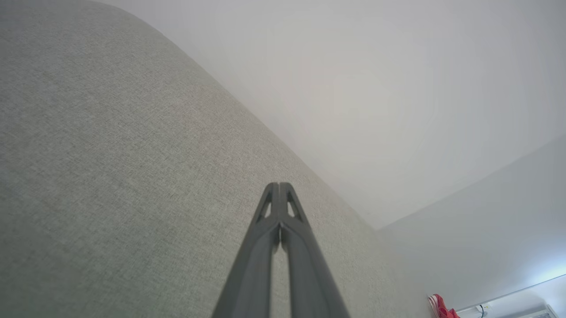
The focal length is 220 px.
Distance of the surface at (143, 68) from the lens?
Somewhere near 28.1 centimetres.
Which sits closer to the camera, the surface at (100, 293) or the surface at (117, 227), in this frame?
That would be the surface at (100, 293).
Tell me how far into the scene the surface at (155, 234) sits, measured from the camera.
It's roughly 17.0 centimetres from the lens.
